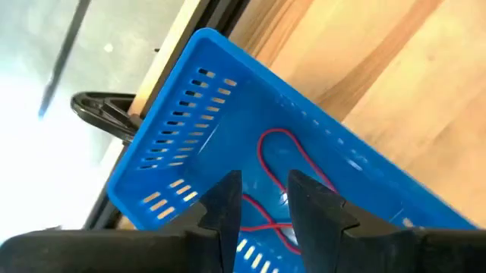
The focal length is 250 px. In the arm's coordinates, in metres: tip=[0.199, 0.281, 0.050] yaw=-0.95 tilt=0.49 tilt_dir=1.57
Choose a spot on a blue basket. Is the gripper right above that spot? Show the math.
Blue basket: pixel (223, 101)
Spot straight below the gripper: (294, 162)
Error right in the image: about -0.045 m
Error up in the image: about 0.040 m
Image right, in the arm's axes = (cos(yaw), sin(yaw)) = (cos(-0.95), sin(-0.95)) = (0.582, -0.813)
Image up, in the arm's axes = (-sin(yaw), cos(yaw)) = (0.813, 0.582)
Move = error right * image right + error up * image up = -0.045 * (0.582, -0.813) + 0.040 * (0.813, 0.582) = (0.006, 0.060) m
Goal = tip + move = (0.199, 0.281) + (0.006, 0.060) = (0.205, 0.341) m
Distance to move = sqrt(0.006^2 + 0.060^2) = 0.060 m
Lined up (within 0.02 m)? 0.060 >= 0.02, so no
